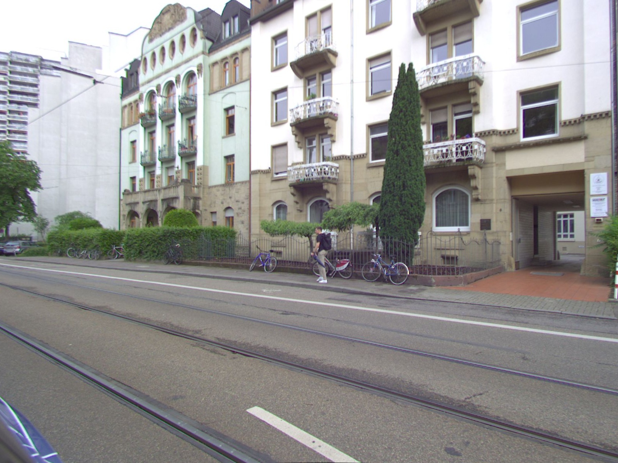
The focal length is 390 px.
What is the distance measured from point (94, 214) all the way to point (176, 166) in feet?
82.3

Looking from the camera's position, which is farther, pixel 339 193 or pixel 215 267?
pixel 339 193

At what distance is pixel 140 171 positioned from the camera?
35749 mm

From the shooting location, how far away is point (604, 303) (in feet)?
29.0

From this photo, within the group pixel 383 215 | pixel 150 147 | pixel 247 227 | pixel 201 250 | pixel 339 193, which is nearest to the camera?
pixel 383 215

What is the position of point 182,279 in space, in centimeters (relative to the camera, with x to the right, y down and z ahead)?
(-496, 182, 1535)

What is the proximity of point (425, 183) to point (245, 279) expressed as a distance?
7.17 m

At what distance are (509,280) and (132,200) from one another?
30.1 m

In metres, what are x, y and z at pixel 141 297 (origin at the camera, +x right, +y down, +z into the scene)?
(-4.25, 1.64, 10.01)

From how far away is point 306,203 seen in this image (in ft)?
74.5

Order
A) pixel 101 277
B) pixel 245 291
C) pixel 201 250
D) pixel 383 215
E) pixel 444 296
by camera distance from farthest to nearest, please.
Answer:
pixel 201 250, pixel 101 277, pixel 383 215, pixel 245 291, pixel 444 296

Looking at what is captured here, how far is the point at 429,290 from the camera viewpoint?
11.1 metres

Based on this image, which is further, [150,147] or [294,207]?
[150,147]

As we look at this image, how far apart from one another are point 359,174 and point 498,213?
749 cm

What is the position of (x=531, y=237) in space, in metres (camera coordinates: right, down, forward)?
(11.52, 0.30, 19.52)

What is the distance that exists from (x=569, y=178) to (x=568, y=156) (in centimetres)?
112

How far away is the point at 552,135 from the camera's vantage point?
1496cm

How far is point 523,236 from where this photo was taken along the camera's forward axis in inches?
708

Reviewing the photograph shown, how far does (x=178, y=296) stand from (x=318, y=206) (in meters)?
14.1

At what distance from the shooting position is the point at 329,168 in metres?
20.7

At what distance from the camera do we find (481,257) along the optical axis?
52.7 feet

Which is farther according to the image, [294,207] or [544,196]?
[294,207]

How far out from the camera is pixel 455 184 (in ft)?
55.8
